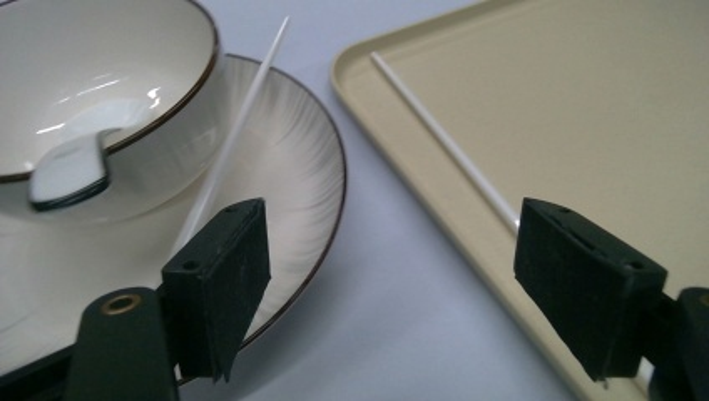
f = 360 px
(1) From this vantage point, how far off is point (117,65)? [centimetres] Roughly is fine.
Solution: 18 cm
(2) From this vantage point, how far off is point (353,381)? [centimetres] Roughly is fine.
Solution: 14 cm
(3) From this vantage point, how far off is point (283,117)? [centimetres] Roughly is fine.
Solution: 20 cm
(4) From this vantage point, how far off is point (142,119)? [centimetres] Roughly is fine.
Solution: 18 cm
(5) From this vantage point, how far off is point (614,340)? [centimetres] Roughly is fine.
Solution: 7 cm
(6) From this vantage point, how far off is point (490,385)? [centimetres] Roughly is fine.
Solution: 14 cm
